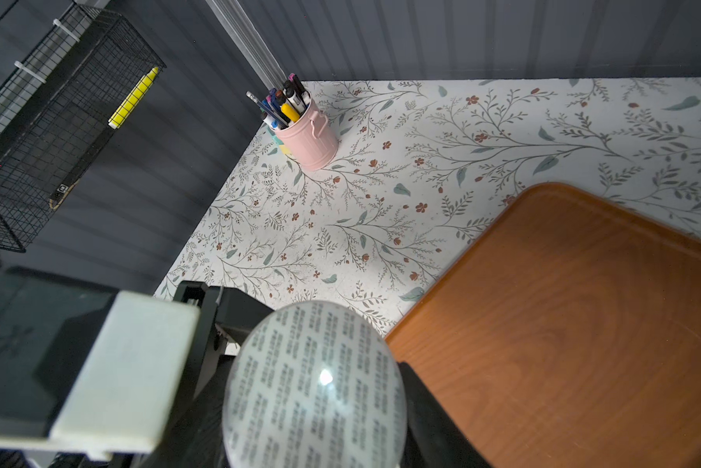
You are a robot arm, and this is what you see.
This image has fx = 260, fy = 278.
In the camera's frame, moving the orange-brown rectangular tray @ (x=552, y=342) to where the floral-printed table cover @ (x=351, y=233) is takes 0.180 metres to the left, 0.101 metres up and 0.178 metres forward.
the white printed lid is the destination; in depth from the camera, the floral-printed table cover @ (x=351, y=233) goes closer
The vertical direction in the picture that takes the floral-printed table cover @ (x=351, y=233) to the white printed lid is down.
